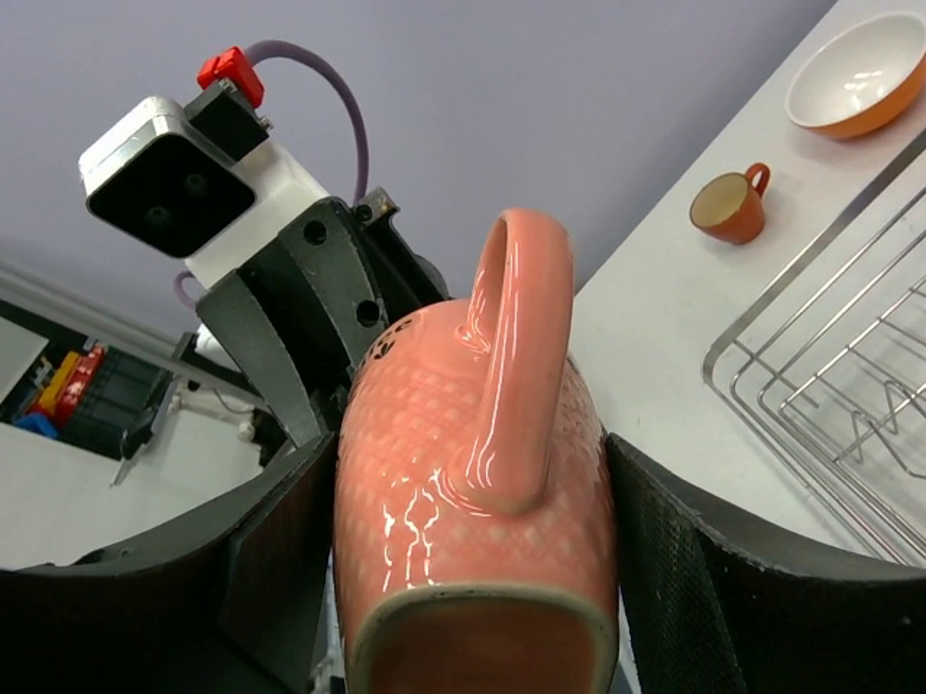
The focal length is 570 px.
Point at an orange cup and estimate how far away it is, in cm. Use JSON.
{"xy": [725, 210], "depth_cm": 55.8}
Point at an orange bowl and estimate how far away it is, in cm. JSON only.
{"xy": [865, 75], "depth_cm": 53.4}
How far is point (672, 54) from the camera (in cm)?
67.7
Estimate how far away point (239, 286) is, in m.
0.191
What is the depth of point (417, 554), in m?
0.087
